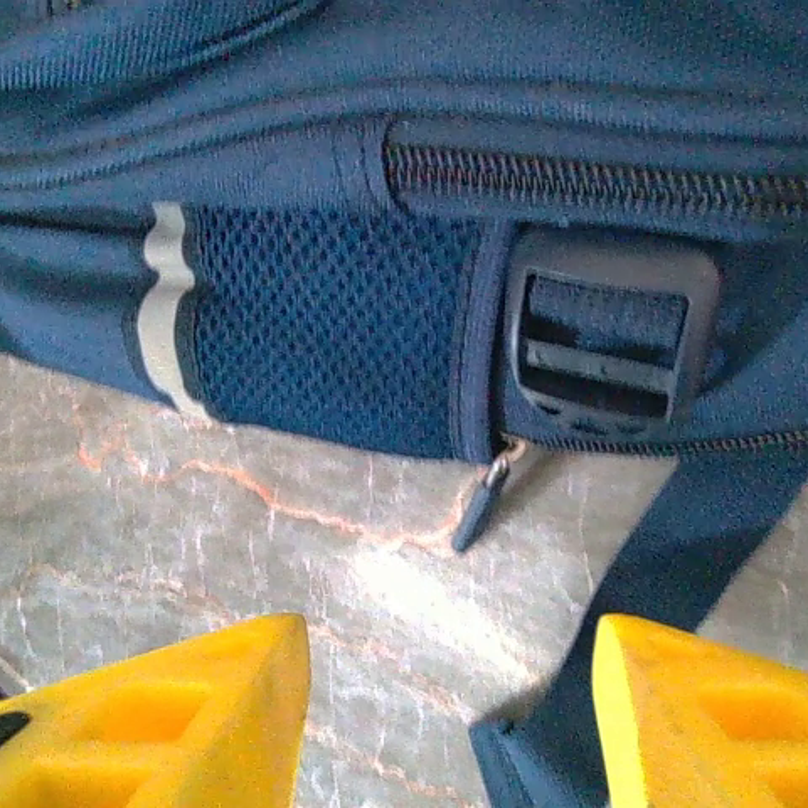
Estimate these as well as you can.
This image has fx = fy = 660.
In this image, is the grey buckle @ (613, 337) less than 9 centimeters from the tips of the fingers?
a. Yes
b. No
a
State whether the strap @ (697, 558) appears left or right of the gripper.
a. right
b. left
a
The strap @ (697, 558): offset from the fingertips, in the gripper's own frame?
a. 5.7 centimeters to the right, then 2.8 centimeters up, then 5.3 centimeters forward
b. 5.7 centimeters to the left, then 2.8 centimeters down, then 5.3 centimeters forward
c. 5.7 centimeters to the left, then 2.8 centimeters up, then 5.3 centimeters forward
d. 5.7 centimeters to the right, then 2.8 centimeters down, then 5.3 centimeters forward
d
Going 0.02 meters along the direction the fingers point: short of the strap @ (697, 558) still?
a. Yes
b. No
a
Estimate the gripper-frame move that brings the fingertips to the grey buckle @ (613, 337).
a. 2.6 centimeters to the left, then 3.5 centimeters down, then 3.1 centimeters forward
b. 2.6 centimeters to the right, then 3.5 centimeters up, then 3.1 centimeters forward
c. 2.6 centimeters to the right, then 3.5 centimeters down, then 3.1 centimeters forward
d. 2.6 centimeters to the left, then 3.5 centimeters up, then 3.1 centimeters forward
b
